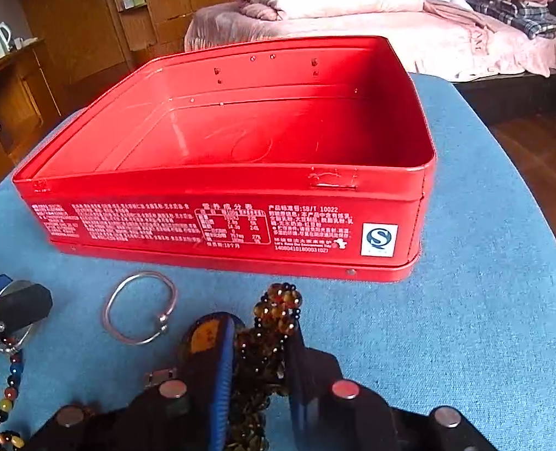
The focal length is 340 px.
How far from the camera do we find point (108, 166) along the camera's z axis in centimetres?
27.3

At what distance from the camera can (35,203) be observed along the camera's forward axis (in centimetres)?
17.9

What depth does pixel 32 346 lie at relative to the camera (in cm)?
15.7

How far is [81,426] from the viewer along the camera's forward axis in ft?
0.182

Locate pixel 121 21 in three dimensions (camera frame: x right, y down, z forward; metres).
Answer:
(-1.578, -2.171, 2.773)

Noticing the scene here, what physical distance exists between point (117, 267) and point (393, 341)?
0.167 metres

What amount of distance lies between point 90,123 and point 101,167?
41 mm

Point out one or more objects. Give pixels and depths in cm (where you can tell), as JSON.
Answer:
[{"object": "brown bead necklace", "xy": [257, 378]}, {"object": "thin silver bracelet", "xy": [141, 307]}, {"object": "bed", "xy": [367, 26], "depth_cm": 89.6}, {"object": "blue cloth", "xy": [504, 297], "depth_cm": 14.6}]

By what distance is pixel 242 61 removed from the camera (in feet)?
1.046

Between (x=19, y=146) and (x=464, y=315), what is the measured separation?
1715mm

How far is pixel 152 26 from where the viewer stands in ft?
9.145

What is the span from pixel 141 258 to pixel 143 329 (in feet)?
0.160

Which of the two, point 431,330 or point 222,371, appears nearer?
point 222,371

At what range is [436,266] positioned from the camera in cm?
16.8

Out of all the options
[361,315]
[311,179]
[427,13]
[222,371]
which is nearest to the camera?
[222,371]

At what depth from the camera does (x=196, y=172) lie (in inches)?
5.46

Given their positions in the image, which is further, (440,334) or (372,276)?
(372,276)

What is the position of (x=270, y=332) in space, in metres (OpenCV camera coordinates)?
(-0.002, 0.035, 0.108)
